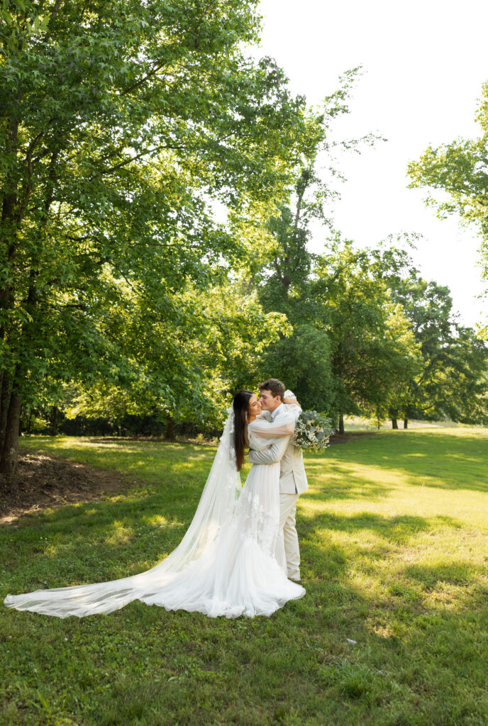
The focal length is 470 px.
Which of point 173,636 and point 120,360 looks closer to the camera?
point 173,636

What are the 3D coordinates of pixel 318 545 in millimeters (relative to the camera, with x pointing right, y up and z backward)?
(1176, -2869, -7355)

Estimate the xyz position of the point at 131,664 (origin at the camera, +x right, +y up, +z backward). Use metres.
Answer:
(-0.97, -2.61, -4.05)

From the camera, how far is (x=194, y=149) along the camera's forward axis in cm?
1073

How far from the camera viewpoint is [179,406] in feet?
36.3

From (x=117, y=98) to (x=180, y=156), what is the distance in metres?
2.76

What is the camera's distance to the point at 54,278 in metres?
10.1

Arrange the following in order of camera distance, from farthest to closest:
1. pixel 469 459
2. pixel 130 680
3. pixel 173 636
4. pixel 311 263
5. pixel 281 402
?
pixel 311 263 → pixel 469 459 → pixel 281 402 → pixel 173 636 → pixel 130 680

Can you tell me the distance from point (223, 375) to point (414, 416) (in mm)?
26239

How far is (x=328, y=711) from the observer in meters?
3.47

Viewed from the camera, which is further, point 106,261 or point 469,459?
point 469,459

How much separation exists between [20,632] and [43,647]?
43cm

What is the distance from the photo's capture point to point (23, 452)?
15.3 m

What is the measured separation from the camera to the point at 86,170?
10.2 metres

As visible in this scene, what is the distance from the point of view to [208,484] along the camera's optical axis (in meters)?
6.34

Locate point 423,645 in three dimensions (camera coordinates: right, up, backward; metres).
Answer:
(1.67, -2.63, -4.36)

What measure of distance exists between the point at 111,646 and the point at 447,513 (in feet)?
24.6

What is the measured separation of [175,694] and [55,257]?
23.8 ft

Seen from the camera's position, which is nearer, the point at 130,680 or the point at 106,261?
the point at 130,680

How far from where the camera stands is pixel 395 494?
12117 millimetres

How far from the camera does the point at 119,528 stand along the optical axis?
27.4 ft

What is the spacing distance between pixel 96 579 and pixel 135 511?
3713 mm

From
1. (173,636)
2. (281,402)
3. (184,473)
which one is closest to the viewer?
(173,636)
